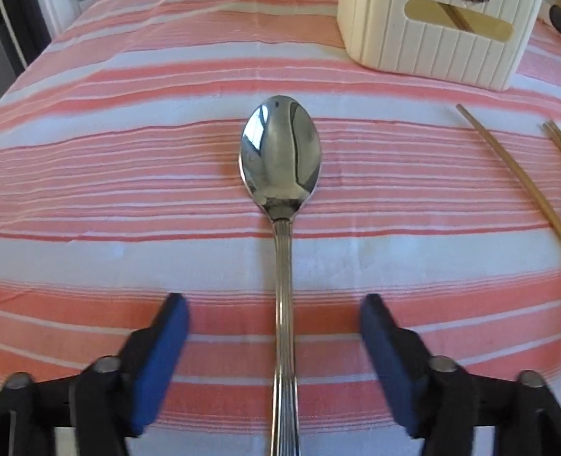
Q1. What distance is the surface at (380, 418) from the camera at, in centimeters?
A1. About 10 cm

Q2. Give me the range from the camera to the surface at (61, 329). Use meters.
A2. About 0.12 m

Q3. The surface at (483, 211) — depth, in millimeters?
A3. About 152 mm

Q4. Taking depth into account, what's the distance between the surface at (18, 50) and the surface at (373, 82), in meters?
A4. About 0.80 m

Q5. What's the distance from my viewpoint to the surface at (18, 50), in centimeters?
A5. About 50 cm

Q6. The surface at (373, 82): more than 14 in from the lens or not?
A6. No

